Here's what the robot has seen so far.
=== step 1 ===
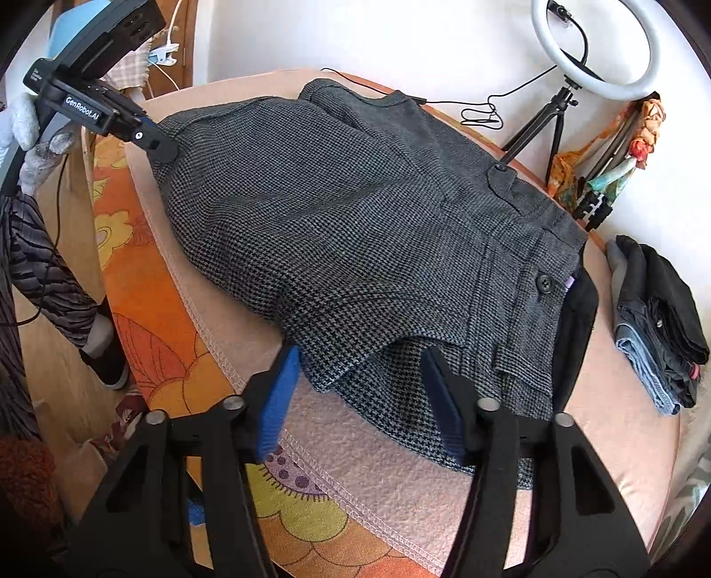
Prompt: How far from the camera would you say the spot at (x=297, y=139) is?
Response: Approximately 8.9 inches

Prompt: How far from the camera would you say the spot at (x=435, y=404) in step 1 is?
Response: Approximately 3.6 inches

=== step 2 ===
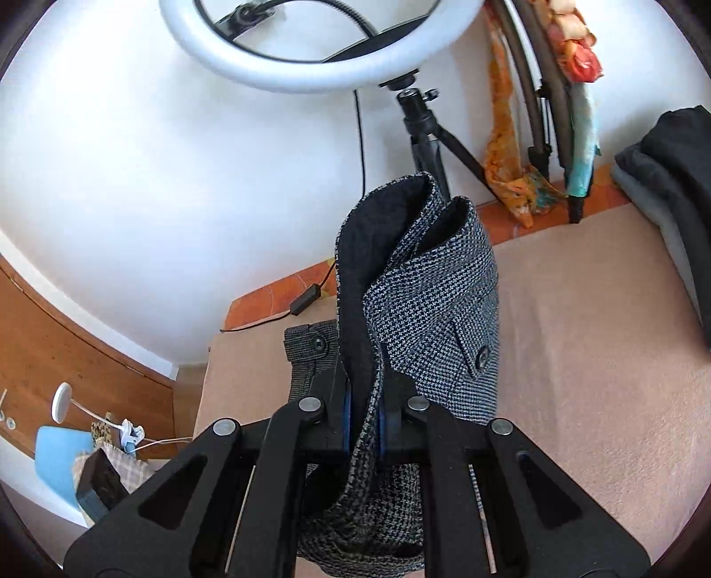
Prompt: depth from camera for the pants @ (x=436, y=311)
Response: Approximately 4.3 inches

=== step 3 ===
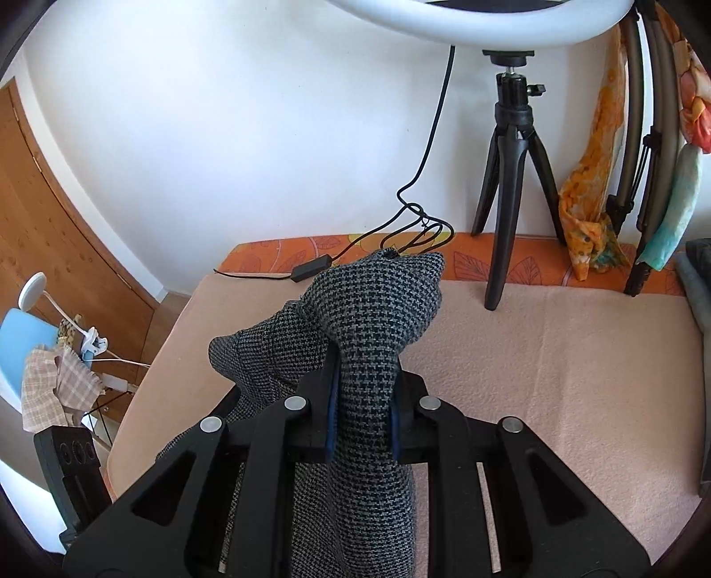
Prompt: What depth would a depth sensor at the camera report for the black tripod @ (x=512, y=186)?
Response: Approximately 7.1 inches

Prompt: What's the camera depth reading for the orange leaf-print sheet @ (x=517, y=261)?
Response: Approximately 10.1 inches

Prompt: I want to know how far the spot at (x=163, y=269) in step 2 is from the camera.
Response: Approximately 20.8 inches

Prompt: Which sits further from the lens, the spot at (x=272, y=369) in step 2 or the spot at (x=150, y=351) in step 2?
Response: The spot at (x=150, y=351) in step 2

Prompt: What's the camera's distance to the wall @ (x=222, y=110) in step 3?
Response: Approximately 11.2 inches

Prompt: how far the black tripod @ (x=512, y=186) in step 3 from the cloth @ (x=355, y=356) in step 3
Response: Approximately 6.9 inches

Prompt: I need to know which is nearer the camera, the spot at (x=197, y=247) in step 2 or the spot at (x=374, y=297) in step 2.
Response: The spot at (x=374, y=297) in step 2

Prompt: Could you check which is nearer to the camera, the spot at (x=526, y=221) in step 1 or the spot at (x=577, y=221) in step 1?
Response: The spot at (x=526, y=221) in step 1

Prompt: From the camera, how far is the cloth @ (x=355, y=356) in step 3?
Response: Approximately 4.0 inches

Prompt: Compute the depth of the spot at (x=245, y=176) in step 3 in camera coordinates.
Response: Approximately 14.6 inches

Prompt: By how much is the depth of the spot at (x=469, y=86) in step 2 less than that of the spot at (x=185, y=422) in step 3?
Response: 1.6 inches

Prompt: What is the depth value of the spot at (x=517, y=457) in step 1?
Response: Approximately 1.9 inches

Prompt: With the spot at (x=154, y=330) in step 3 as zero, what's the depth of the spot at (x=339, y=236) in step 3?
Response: Approximately -32.2 inches

